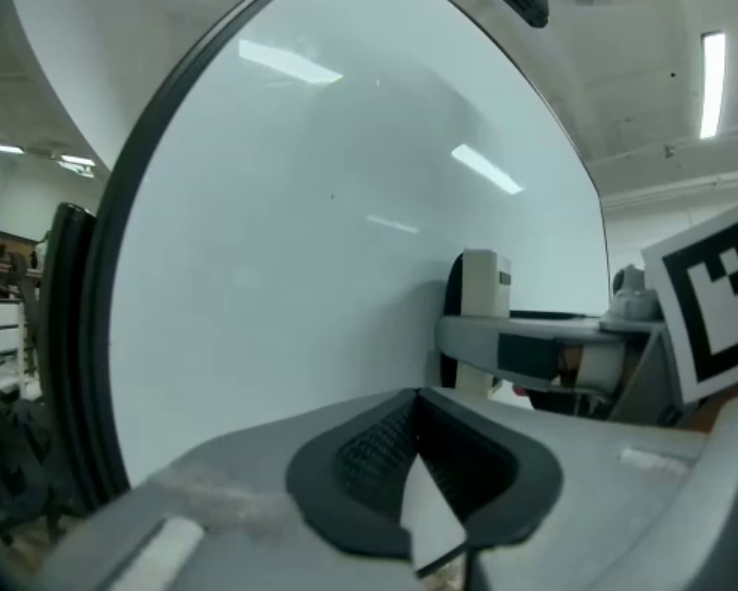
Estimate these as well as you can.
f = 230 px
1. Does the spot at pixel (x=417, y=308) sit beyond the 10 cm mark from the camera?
yes
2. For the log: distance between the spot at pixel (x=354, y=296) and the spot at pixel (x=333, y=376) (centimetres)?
~5.9 cm
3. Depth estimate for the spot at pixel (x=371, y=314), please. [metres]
~0.173 m
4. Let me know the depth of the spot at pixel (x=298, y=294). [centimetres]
~14.8 cm
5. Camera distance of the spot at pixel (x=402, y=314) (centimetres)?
~18.7 cm
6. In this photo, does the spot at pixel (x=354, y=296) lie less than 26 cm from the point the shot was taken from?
yes
